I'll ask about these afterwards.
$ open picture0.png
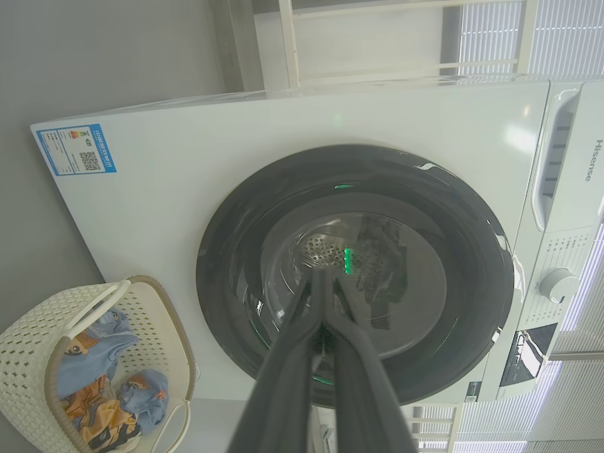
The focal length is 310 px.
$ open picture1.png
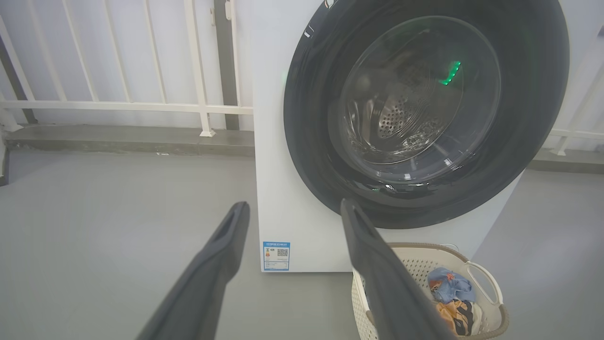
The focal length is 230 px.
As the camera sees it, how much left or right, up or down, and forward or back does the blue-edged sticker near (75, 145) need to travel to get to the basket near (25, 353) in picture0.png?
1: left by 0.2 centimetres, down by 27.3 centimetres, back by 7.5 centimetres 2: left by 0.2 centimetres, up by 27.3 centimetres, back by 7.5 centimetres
1
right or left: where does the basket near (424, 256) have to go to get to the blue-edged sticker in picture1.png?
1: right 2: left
2
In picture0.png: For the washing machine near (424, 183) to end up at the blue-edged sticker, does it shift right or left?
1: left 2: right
1
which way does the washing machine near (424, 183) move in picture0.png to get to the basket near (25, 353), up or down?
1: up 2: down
2
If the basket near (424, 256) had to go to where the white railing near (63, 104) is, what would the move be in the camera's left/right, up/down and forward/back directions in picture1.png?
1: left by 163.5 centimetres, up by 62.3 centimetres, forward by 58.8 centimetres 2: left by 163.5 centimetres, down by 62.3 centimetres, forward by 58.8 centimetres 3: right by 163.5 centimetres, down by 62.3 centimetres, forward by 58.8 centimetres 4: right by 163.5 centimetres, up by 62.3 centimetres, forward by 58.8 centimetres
1
